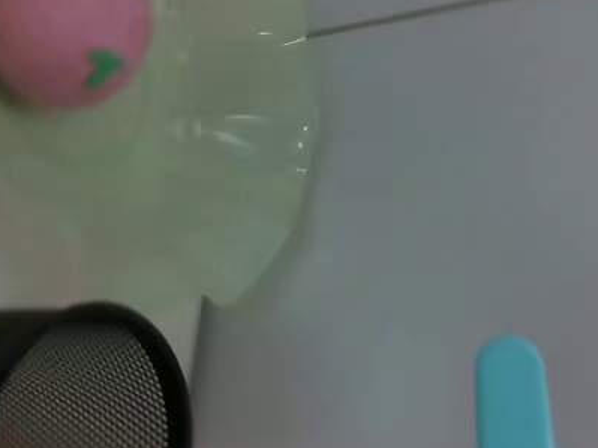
Prompt: Who's farther from the camera here, the fruit plate seen at (209,174) or the peach seen at (60,14)?
[A] the fruit plate
[B] the peach
Response: [A] the fruit plate

Prompt: What's the camera-distance offset of point (215,20) beyond point (555,391)?
[A] 38 millimetres
[B] 11 millimetres
[C] 20 millimetres
[D] 72 millimetres
Response: [D] 72 millimetres

Prompt: How far is point (221,5) beyond point (2,84) as seen from the camera?
[A] 189 millimetres
[B] 39 millimetres
[C] 86 millimetres
Response: [C] 86 millimetres

Prompt: If you stretched a string from the peach seen at (60,14) straight to the fruit plate seen at (209,174), how long would it be?
[A] 124 millimetres
[B] 82 millimetres
Response: [A] 124 millimetres

Prompt: Camera distance of point (32,250)?
[A] 357 millimetres
[B] 222 millimetres
[C] 139 millimetres
[D] 86 millimetres
Response: [A] 357 millimetres

Prompt: What depth does the camera see point (412,321) at?
[A] 794 millimetres
[B] 404 millimetres
Response: [B] 404 millimetres

